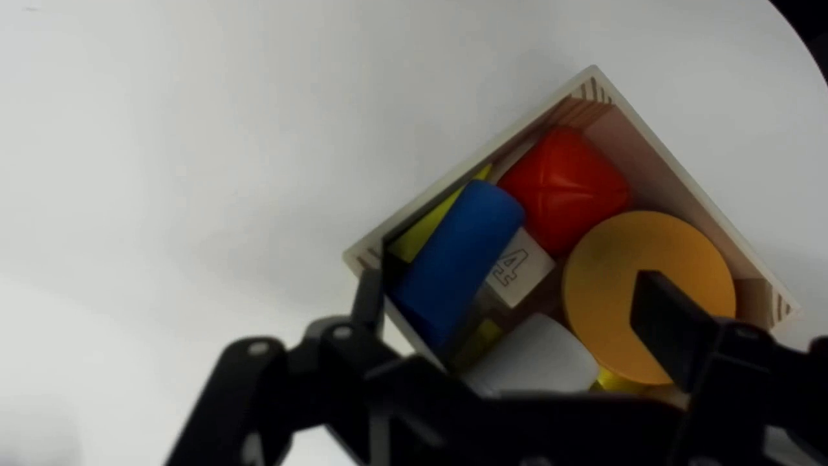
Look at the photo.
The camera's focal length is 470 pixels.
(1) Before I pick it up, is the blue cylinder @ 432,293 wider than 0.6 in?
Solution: yes
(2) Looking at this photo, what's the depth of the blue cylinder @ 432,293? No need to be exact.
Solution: The blue cylinder @ 432,293 sits about 18 cm away.
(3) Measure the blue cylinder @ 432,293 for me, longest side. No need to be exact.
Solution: 6 cm.
